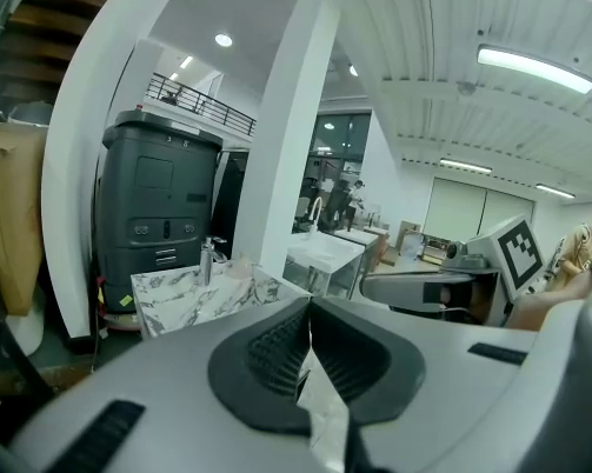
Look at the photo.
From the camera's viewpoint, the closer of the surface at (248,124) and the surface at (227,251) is the surface at (227,251).
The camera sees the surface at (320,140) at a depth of 6.25m.
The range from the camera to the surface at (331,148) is 6.04m.
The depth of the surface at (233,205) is 1.15m.
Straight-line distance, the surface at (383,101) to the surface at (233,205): 2.52m.
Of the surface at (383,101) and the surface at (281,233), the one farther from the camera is the surface at (383,101).
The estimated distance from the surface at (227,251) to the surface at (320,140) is 6.50m.
